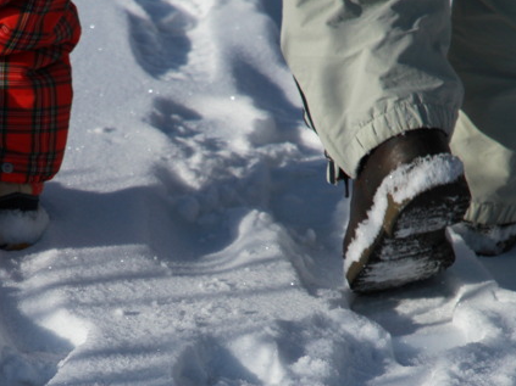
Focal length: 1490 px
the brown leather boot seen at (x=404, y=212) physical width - 0.13 metres.
